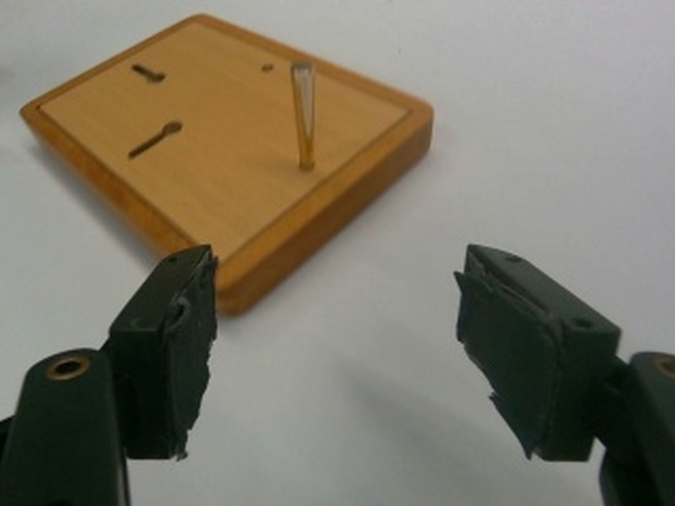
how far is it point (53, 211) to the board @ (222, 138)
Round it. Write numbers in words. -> Four inches.
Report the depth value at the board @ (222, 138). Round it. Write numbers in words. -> Eight inches.
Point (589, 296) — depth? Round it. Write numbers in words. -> Six inches.
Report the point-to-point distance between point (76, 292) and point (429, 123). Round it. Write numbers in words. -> Six inches.
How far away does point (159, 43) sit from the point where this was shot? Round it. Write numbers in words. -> Ten inches.
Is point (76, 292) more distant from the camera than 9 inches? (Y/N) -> N.
